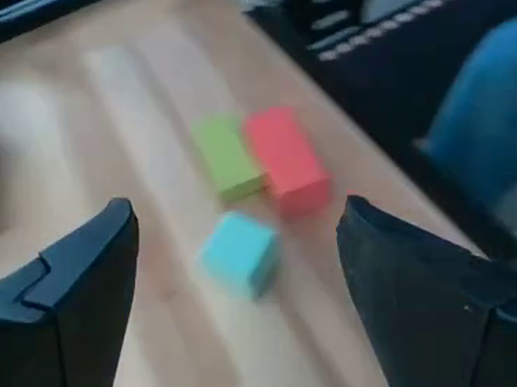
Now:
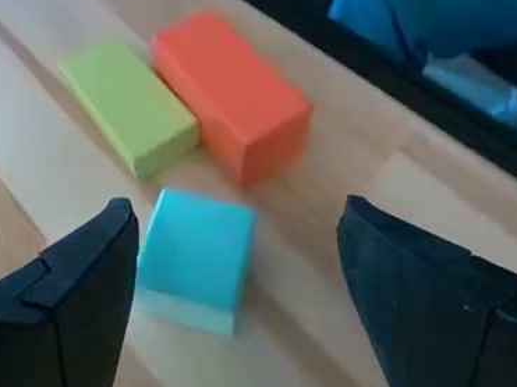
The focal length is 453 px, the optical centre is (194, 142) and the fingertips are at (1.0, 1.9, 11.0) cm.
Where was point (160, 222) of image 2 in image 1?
[220, 230]
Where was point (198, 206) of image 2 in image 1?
[244, 225]
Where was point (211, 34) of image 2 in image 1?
[280, 123]
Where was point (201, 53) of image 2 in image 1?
[270, 135]
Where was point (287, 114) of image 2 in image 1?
[312, 181]
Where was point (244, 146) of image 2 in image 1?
[281, 194]
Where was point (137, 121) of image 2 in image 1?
[226, 169]
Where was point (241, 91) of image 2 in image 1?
[288, 162]
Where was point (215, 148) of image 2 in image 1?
[270, 192]
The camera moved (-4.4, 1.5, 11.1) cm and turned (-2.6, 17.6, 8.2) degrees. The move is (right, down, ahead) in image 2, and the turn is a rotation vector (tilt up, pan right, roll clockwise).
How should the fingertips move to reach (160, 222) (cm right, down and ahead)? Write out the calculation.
Same point in image 1: (220, 230)
Lens distortion: small
Without the rotation = (220, 230) rotated by (2.6, -17.6, -8.2) degrees = (91, 216)
Shift in x = 91 − 160 = -69 px
Pixels from centre = 91 − 194 = -103 px
Depth = (focal length × move right − pixels from centre × move ahead) ÷ shift = (453 × (-4.4) − (-103) × 11.1) ÷ (-69) = (-1993.2 − (-1143.3)) ÷ (-69) = -849.9 ÷ (-69) = 12.3 cm
Right of the camera = (x − centre x) × depth ÷ focal length = (160 − 194) × 12.3 ÷ 453 = -0.9 cm
Down from the camera = (y − centre y) × depth ÷ focal length = (222 − 142) × 12.3 ÷ 453 = 2.2 cm
From the fingertips = (right, down, depth) − fingertips = (-0.9, 2.2, 12.3) − (1.0, 1.9, 11.0) = (-1.9, 0.3, 1.3) cm
Between the fingers? maybe
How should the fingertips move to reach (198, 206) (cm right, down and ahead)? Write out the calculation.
Same point in image 1: (244, 225)
Lens distortion: small
Without the rotation = (244, 225) rotated by (2.6, -17.6, -8.2) degrees = (114, 207)
Shift in x = 114 − 198 = -84 px
Pixels from centre = 114 − 194 = -80 px
Depth = (focal length × move right − pixels from centre × move ahead) ÷ shift = (453 × (-4.4) − (-80) × 11.1) ÷ (-84) = (-1993.2 − (-888)) ÷ (-84) = -1105.2 ÷ (-84) = 13.2 cm
Right of the camera = (x − centre x) × depth ÷ focal length = (198 − 194) × 13.2 ÷ 453 = 0.1 cm
Down from the camera = (y − centre y) × depth ÷ focal length = (206 − 142) × 13.2 ÷ 453 = 1.9 cm
From the fingertips = (right, down, depth) − fingertips = (0.1, 1.9, 13.2) − (1.0, 1.9, 11.0) = (-0.9, 0.0, 2.2) cm
Between the fingers? no
